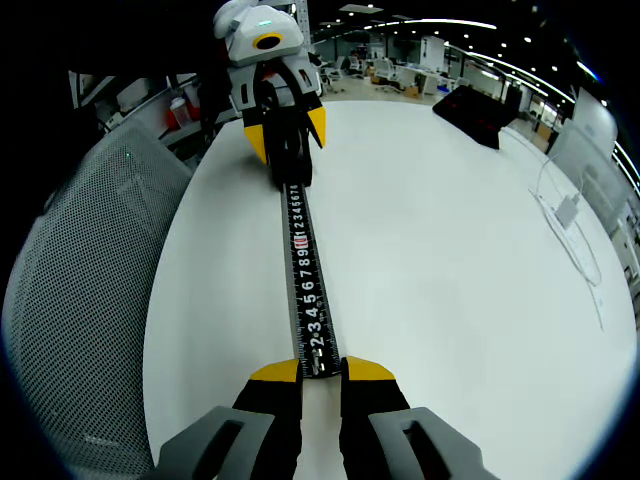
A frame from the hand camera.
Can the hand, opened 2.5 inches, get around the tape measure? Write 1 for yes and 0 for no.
1

